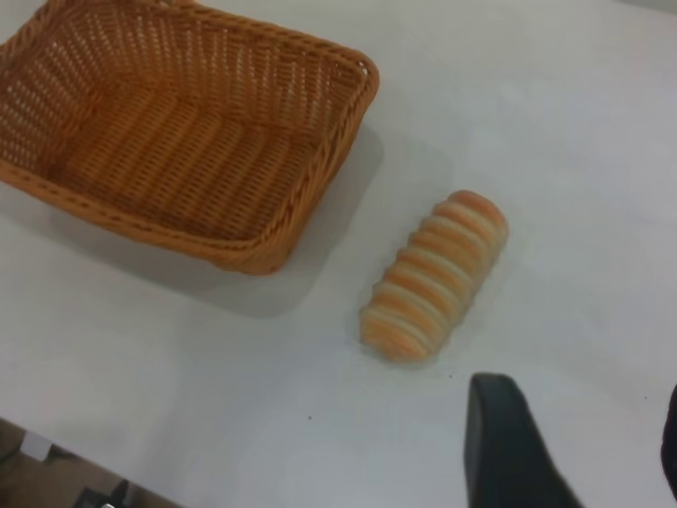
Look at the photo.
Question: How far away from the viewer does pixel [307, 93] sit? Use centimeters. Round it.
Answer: Roughly 53 cm.

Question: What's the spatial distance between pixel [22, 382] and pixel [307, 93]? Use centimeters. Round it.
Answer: Roughly 31 cm.

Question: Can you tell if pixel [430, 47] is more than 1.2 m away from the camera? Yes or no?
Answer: No.

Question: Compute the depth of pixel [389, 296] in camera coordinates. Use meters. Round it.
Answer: Roughly 0.45 m.

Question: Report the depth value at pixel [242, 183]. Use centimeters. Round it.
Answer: Roughly 55 cm.

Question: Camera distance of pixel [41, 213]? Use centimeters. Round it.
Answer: Roughly 56 cm.

